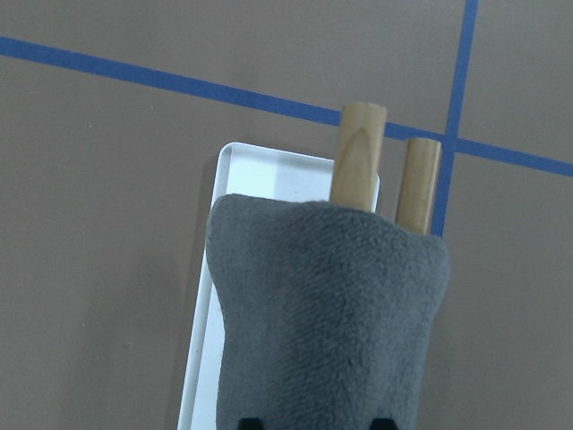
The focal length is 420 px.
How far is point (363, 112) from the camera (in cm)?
13.6
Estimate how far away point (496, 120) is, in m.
0.30
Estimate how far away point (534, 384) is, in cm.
32.3
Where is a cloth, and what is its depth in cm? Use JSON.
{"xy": [331, 291], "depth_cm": 11.9}
